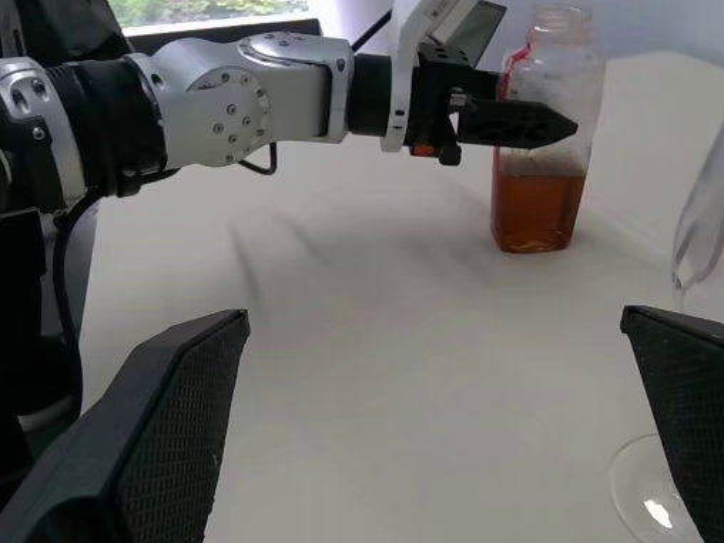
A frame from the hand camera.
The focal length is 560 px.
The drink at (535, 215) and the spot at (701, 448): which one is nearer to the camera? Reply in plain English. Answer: The spot at (701, 448), I think.
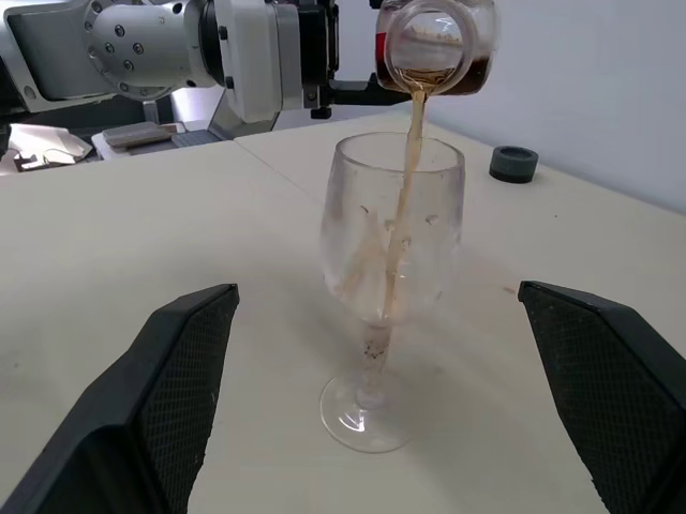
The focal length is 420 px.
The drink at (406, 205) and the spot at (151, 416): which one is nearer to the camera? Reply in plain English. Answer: The spot at (151, 416), I think.
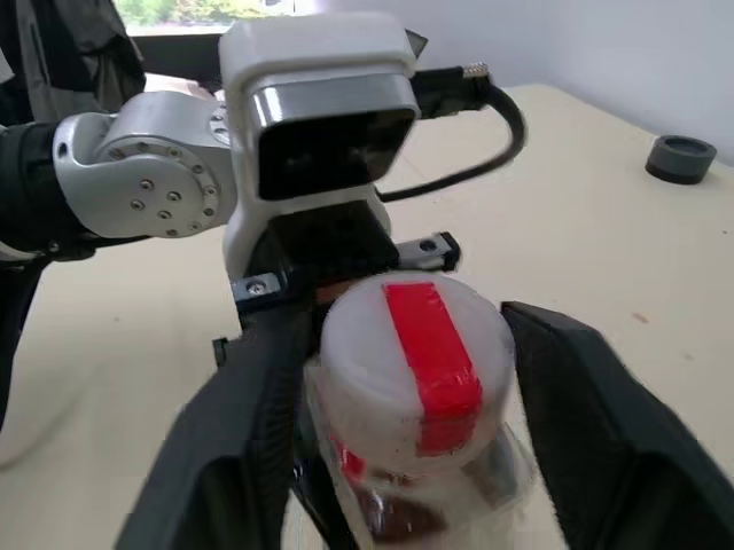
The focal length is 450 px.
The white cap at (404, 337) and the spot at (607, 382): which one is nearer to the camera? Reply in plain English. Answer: The spot at (607, 382), I think.
